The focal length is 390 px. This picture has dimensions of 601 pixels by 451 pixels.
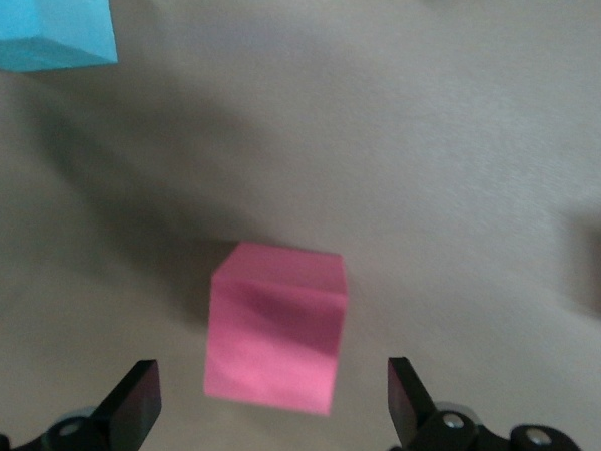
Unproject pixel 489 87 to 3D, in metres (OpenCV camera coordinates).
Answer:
(0.097, -0.071, 0.197)

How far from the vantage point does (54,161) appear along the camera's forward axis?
0.221 meters

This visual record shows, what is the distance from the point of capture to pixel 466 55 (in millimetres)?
195

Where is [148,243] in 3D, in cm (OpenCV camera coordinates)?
(-8.9, 1.0, 22.7)

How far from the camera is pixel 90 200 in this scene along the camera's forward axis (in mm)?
224

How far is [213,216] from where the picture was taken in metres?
0.221

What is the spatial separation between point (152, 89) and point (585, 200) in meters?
0.241

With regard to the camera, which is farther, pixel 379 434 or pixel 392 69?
pixel 379 434

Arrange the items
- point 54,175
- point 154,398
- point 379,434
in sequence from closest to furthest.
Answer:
point 154,398 → point 54,175 → point 379,434

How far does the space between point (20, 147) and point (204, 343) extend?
0.156 meters

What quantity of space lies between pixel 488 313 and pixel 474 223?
2.11 inches

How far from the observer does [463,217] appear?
212 millimetres

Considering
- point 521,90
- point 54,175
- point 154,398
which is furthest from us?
point 54,175

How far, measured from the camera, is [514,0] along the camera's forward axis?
0.188 m

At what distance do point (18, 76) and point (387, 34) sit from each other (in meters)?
0.202

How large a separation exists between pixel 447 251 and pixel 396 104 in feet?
0.279

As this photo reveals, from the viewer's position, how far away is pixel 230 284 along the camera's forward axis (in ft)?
0.535

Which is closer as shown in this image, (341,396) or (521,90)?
(521,90)

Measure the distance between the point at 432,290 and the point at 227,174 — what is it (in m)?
0.133

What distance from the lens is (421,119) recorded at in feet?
0.666

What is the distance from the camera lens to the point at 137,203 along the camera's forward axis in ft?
0.729

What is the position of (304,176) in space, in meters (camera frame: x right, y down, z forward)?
(0.002, -0.027, 0.213)

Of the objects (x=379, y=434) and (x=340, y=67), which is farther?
(x=379, y=434)
